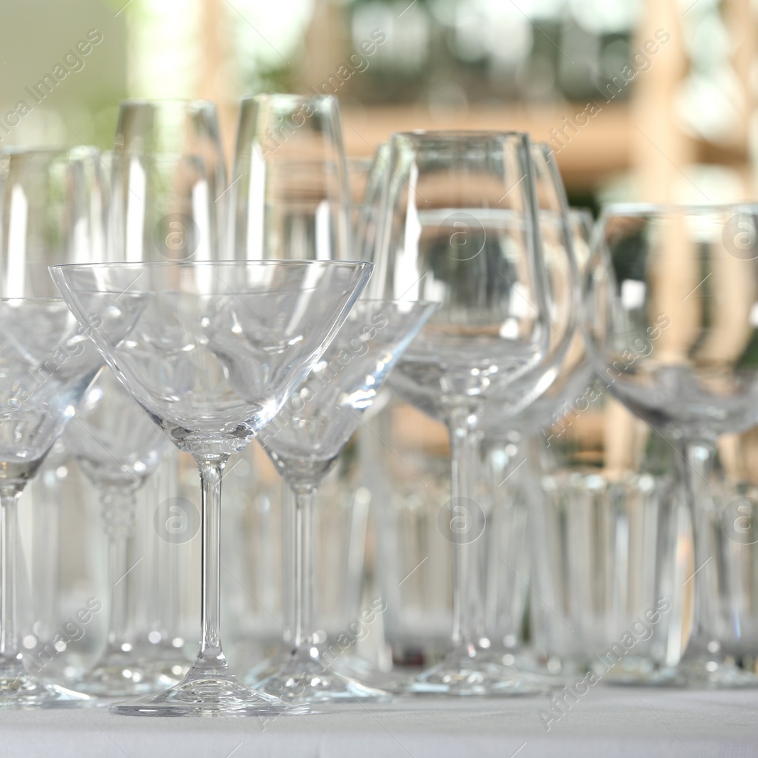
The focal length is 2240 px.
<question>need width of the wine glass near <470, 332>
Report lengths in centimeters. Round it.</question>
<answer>Roughly 8 cm.</answer>
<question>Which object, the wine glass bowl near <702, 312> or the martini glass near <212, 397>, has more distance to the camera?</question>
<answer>The wine glass bowl.</answer>
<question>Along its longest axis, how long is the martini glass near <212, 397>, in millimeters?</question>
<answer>Roughly 161 mm.</answer>
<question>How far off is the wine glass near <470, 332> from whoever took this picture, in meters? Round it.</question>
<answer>Roughly 0.92 m.</answer>
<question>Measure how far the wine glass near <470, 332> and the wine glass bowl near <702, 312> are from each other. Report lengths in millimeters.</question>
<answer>Roughly 118 mm.</answer>
